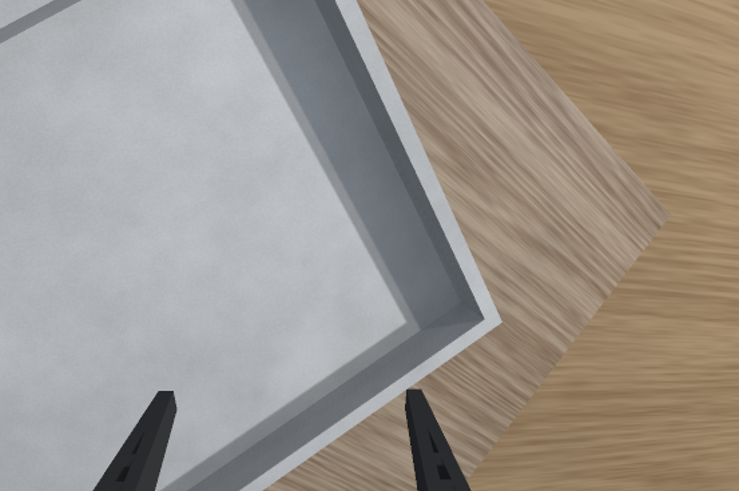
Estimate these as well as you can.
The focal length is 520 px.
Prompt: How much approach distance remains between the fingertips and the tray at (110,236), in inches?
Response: About 3.4 in along the axis.

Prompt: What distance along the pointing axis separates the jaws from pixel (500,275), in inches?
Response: Roughly 5.3 in ahead of the tips.

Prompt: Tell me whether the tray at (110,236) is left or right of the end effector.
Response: Left, that's it.

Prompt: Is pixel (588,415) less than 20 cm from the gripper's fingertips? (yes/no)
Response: No.

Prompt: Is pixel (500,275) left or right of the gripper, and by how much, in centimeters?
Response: Roughly 10.7 cm right.

